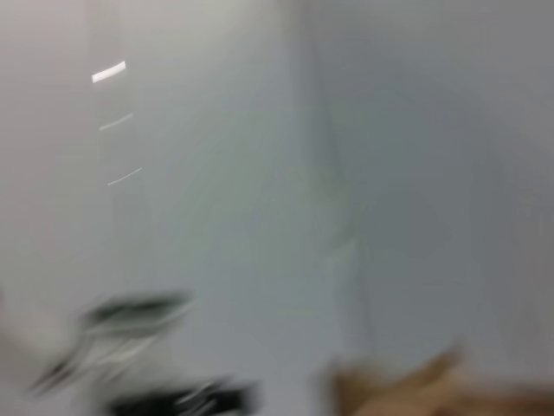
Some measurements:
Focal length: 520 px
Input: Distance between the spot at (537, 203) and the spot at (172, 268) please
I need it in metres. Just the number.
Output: 0.605
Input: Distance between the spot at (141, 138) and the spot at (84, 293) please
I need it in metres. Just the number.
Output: 0.293
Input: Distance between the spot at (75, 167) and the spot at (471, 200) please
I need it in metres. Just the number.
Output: 0.650
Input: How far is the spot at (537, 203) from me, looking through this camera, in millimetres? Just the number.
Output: 622
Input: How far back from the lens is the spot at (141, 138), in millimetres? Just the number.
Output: 968
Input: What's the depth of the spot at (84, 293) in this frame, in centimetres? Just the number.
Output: 88.5
